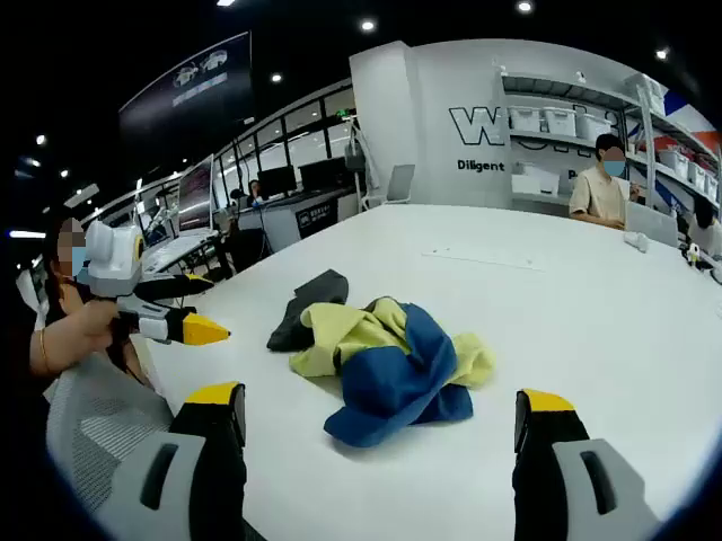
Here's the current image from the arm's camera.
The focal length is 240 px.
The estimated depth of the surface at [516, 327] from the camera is 11.4 inches.
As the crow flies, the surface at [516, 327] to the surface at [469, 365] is 5.1 inches.
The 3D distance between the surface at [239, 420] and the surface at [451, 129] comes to 112.3 inches.
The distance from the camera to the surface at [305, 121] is 130.0 inches.
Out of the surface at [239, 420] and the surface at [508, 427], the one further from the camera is the surface at [508, 427].
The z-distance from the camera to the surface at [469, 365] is 8.5 inches.
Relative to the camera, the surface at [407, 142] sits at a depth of 87.8 inches.
